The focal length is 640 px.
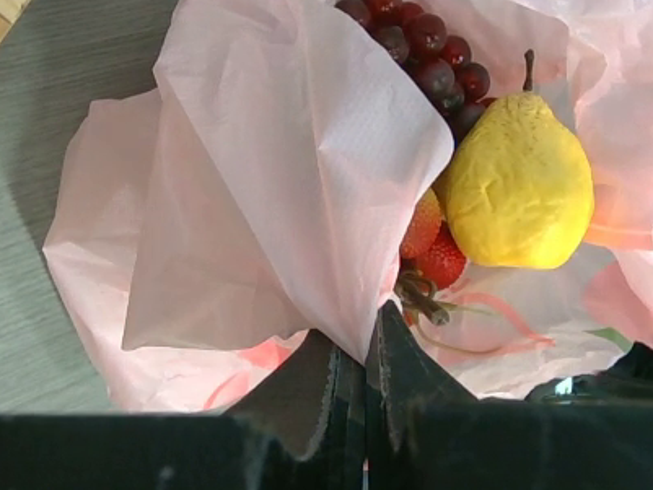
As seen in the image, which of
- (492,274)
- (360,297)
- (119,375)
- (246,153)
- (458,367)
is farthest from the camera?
(492,274)

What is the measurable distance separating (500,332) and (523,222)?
68 millimetres

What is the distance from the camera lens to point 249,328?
6.27 inches

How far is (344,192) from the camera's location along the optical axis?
131 mm

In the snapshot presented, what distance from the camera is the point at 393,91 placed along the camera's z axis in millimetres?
148

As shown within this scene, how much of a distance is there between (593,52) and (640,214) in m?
0.08

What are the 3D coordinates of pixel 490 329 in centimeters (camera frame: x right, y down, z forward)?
(8.5, 4.4, 32.7)

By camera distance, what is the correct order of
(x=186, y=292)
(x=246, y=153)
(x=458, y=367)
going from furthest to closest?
(x=458, y=367), (x=186, y=292), (x=246, y=153)

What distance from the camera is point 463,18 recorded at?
308 millimetres

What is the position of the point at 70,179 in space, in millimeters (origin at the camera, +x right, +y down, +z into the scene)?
(-110, -28, 284)

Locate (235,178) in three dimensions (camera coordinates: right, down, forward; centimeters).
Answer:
(-2.0, -1.5, 14.5)

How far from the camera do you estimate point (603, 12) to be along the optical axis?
0.28m

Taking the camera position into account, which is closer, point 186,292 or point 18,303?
point 186,292

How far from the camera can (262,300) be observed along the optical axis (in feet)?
0.51

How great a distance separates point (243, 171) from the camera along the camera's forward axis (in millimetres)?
145

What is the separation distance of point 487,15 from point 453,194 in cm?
8.9

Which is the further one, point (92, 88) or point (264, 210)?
point (92, 88)

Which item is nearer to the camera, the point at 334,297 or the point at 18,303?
the point at 334,297

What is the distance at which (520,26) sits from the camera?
11.84 inches

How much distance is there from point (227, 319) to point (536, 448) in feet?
0.45

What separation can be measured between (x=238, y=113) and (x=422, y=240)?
16.9cm

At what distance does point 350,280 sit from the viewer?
12.3 centimetres

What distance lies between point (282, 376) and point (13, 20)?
194 mm
